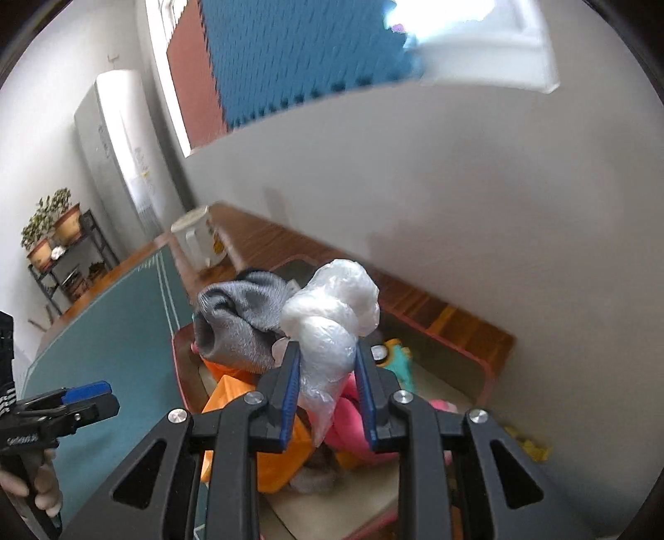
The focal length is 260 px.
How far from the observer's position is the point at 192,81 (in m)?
0.568

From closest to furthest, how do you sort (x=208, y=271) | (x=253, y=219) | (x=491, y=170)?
(x=491, y=170) → (x=208, y=271) → (x=253, y=219)

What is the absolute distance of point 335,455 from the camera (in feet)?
0.432

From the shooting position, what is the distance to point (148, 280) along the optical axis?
0.517 metres

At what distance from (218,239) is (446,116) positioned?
43.2 cm

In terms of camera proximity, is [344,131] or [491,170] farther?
[344,131]

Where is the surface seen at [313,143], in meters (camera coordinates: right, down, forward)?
(-0.017, -0.184, 0.304)

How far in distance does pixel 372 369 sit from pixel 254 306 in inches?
3.73

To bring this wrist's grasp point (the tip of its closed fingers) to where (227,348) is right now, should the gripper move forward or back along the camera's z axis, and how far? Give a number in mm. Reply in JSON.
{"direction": "forward", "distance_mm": 22}

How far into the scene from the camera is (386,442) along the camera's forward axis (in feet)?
0.215

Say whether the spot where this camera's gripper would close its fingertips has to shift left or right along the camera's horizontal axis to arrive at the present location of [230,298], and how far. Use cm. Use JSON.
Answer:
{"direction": "left", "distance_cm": 6.3}

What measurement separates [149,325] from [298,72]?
0.481 metres

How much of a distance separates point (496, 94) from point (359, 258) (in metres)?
0.286

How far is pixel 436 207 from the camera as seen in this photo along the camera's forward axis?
0.706 ft

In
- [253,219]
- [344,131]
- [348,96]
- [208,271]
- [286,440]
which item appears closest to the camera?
[286,440]

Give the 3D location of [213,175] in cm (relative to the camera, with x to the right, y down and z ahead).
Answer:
(-39.3, -37.1, 78.3)

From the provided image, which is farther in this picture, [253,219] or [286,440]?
[253,219]

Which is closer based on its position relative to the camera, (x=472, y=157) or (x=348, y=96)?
(x=472, y=157)

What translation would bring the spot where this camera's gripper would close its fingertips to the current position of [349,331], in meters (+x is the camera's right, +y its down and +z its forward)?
(0.011, -0.012, -0.004)

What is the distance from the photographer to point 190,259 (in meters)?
0.451

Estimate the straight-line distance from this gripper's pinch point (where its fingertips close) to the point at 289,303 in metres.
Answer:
0.033

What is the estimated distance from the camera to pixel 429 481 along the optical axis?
0.140ft

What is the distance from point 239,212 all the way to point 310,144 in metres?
0.455

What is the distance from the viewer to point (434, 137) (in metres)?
0.173

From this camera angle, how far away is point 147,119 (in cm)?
100.0

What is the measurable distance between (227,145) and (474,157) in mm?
592

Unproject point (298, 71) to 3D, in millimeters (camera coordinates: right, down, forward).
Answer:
(-40, -303, 275)
